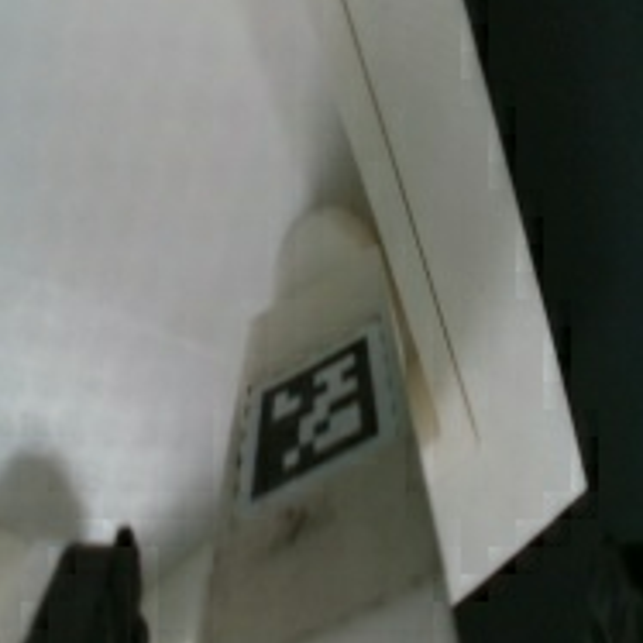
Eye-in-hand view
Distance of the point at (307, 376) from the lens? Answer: 0.097 meters.
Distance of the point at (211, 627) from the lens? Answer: 0.070 meters.
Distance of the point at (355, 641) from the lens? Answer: 0.061 meters.
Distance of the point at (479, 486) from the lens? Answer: 0.133 meters.
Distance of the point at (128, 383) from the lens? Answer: 0.154 meters.
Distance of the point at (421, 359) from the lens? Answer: 0.125 meters.
